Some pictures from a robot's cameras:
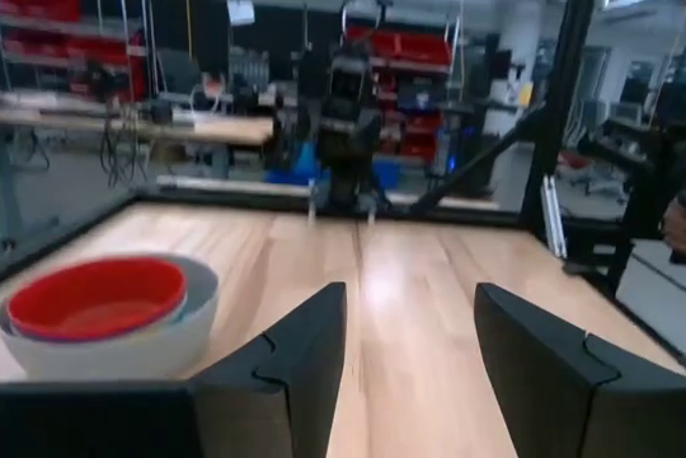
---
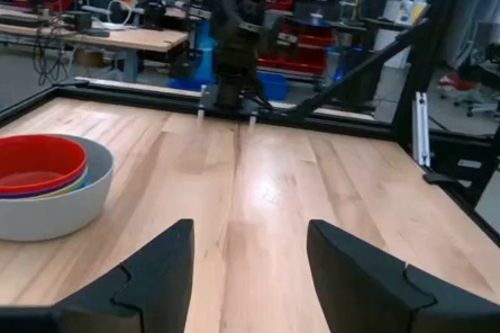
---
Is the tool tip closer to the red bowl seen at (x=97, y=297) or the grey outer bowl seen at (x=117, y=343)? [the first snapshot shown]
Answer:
The grey outer bowl.
